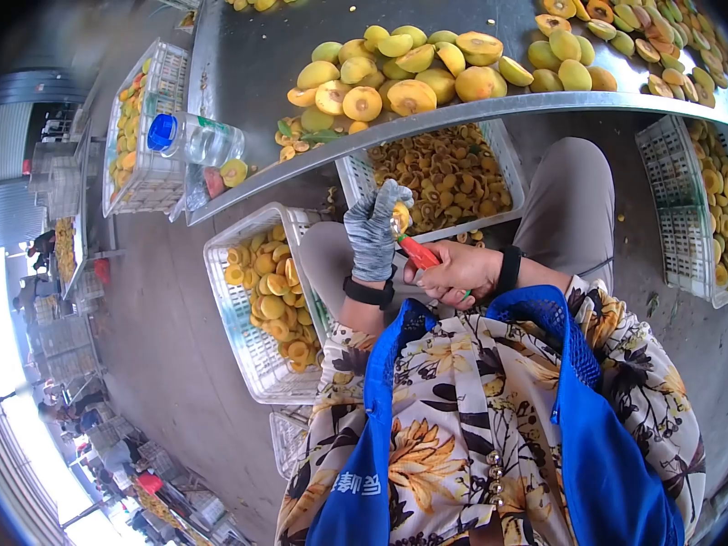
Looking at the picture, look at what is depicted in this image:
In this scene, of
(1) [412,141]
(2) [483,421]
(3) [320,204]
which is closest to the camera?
(2) [483,421]

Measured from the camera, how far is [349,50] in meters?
0.365

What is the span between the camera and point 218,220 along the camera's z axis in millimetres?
1071

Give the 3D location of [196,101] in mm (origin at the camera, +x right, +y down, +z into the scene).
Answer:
(-441, -451, 531)

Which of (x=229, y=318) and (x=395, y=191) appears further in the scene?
(x=229, y=318)

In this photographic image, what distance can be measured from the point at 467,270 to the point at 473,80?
0.854 ft

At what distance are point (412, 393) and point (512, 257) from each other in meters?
0.184

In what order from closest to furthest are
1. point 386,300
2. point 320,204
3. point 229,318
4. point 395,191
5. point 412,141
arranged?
point 395,191 < point 386,300 < point 412,141 < point 229,318 < point 320,204

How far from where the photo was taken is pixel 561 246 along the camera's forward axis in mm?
322

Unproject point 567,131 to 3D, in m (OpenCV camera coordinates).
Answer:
(0.583, -0.419, 0.570)

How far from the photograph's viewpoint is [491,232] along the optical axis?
0.704 meters

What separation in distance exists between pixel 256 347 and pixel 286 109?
69.8 cm

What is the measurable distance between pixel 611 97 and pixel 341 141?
0.429 meters

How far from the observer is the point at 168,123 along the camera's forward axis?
0.323 m

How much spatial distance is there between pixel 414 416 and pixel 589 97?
46.1 cm

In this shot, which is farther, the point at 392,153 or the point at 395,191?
the point at 392,153

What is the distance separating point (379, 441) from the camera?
0.176 meters

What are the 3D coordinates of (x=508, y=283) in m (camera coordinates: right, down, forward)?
(0.164, 0.011, 0.287)

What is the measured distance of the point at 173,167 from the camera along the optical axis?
576mm

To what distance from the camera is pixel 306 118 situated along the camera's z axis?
424mm

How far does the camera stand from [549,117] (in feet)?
1.863

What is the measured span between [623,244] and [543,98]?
63.4cm
